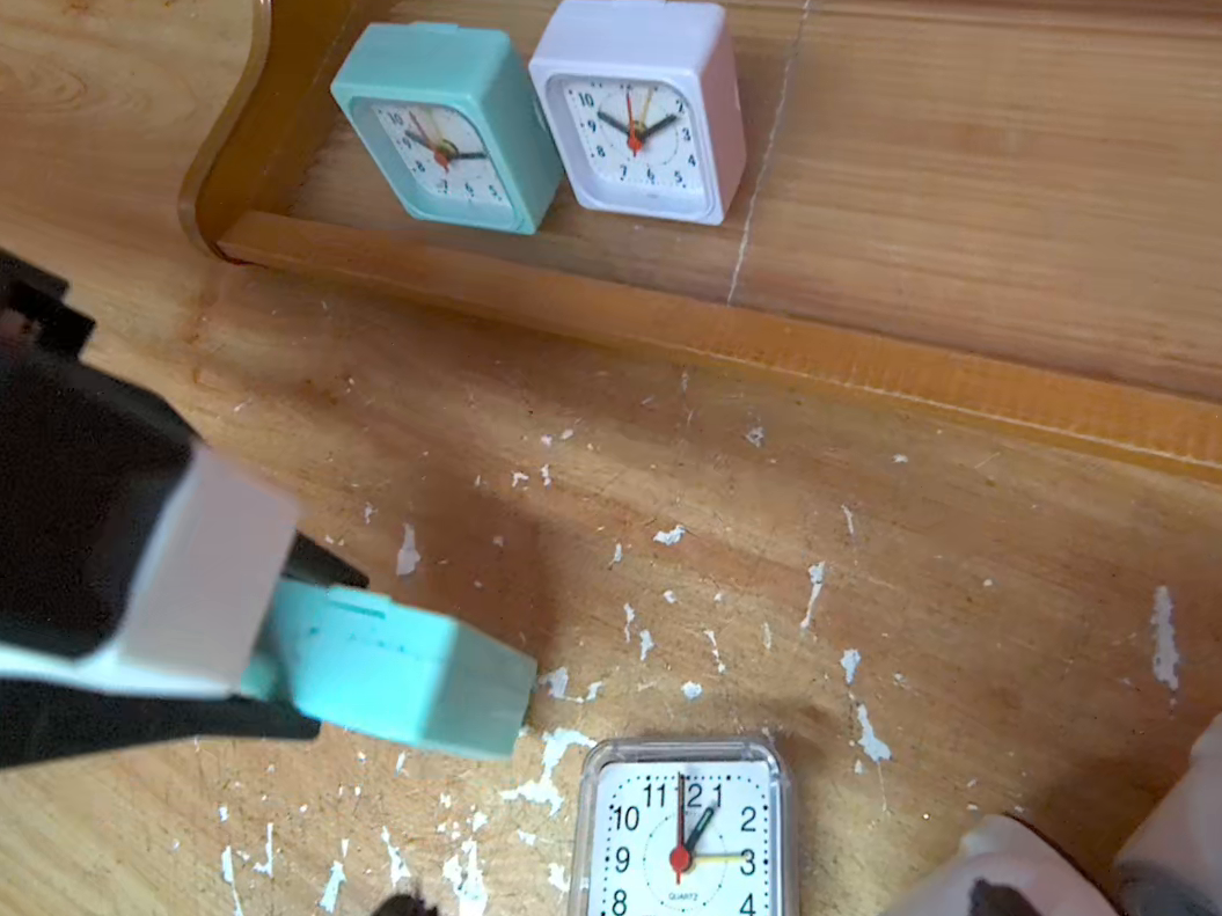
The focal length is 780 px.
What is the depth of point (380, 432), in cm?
31.6
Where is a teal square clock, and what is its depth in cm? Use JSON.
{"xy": [433, 90], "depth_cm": 25.6}
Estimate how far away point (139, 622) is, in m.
0.13
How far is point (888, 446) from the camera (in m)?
0.27
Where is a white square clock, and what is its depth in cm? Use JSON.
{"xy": [634, 71], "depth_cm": 24.2}
